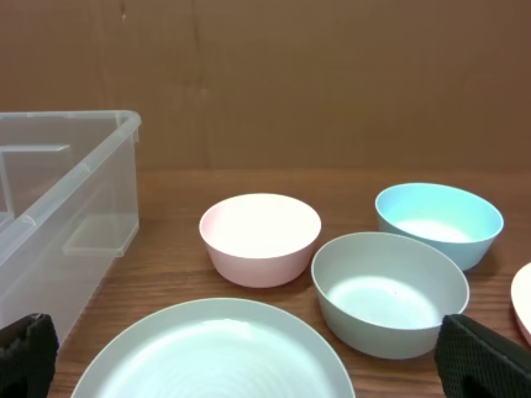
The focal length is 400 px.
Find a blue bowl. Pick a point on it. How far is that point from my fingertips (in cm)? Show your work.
Where the fingertips would meet: pixel (240, 338), depth ≈ 9.5 cm
Blue bowl: pixel (435, 213), depth ≈ 45.5 cm
Forward = object depth - fingertip depth = 45.5 - 9.5 = 36.0 cm
Right of the fingertips ≈ 22.2 cm
Down from the fingertips ≈ -1.0 cm
Straight-line distance = sqrt(forward^2 + right^2 + down^2) = sqrt(36.0^2 + 22.2^2 + (-1.0)^2) = 42.3 cm
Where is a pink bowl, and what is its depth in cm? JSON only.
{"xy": [259, 228], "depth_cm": 44.8}
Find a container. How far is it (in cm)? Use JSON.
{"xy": [390, 284], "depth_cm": 37.2}
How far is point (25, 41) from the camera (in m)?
0.575
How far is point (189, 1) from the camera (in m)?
0.531
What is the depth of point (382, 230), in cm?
41.5
